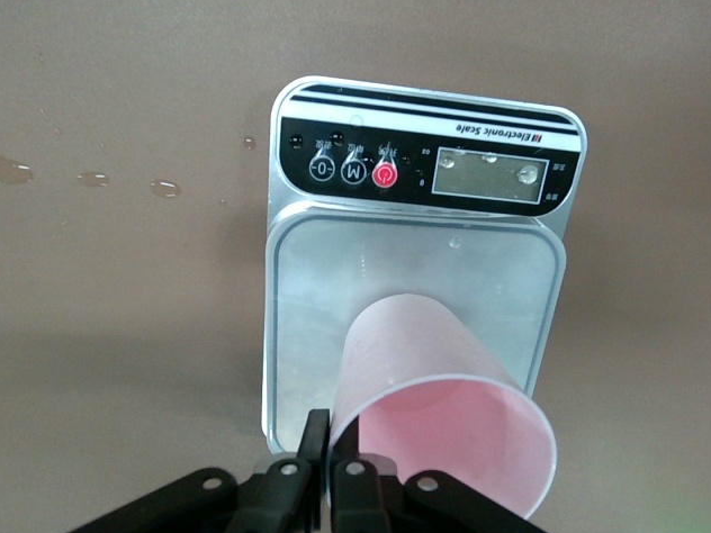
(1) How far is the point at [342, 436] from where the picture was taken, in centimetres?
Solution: 14cm
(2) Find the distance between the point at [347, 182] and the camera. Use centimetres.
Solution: 20cm
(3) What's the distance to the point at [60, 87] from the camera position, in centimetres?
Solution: 20cm
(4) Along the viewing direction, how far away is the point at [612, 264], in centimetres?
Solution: 25cm
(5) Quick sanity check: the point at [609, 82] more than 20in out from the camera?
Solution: no
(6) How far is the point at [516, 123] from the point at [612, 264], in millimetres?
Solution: 113mm
